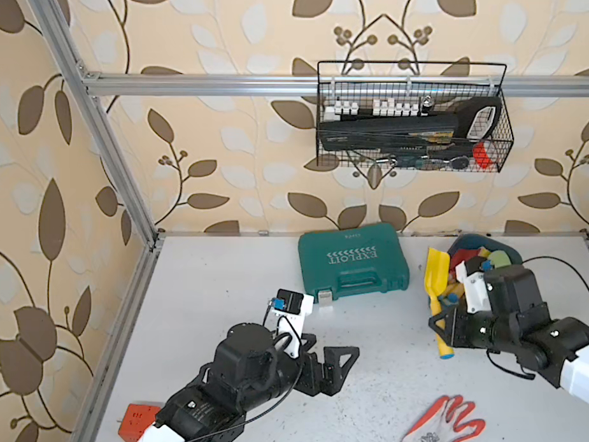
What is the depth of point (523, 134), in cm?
102.8
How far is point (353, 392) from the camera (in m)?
0.95
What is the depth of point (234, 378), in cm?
55.2
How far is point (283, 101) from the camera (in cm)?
98.0
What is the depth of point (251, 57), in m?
0.91
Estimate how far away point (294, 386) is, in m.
0.66
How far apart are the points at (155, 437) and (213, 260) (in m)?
0.71
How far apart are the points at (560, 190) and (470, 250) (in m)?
0.28
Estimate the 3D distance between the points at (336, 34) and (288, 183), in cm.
36.3
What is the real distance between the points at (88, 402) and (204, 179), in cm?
56.3
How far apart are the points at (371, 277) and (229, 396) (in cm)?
58.6
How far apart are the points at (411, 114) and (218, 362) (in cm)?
57.0
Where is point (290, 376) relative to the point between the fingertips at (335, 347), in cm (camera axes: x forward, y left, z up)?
-10.1, 6.1, -2.5
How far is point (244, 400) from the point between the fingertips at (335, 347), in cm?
19.7
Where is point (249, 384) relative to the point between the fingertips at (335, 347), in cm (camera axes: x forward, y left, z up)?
-16.8, 10.3, -2.2
